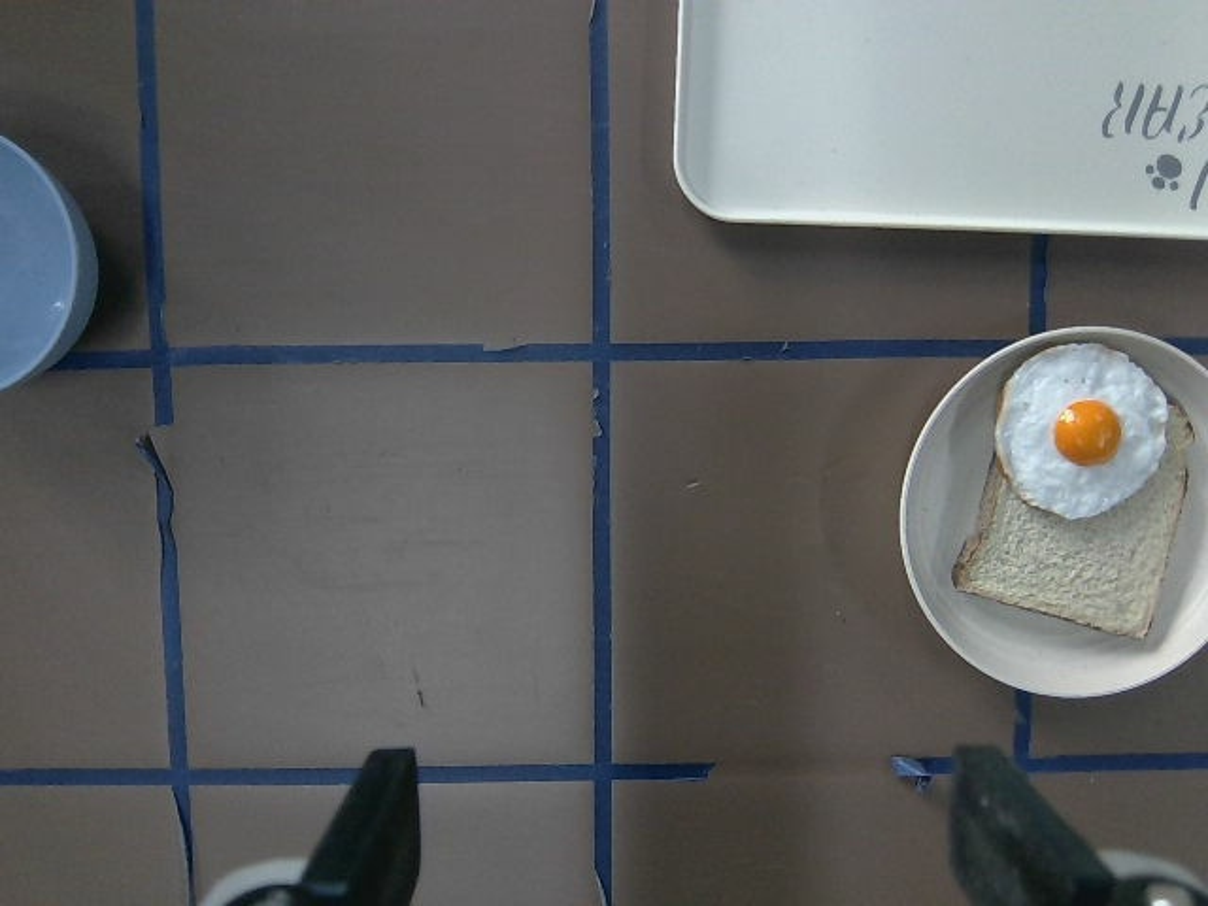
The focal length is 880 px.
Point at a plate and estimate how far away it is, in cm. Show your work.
Pixel: (1039, 652)
Opposite edges: (1053, 331), (1053, 695)
Span in pixels = 695 - 331 = 364 px
True span: about 19.5 cm
Depth = focal length * true span / span in pixels = 880 * 19.5 / 364 = 47.1 cm
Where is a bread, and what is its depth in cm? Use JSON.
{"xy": [1091, 570], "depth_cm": 47.2}
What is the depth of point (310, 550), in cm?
48.5
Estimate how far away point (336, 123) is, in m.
0.466
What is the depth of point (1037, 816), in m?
0.120
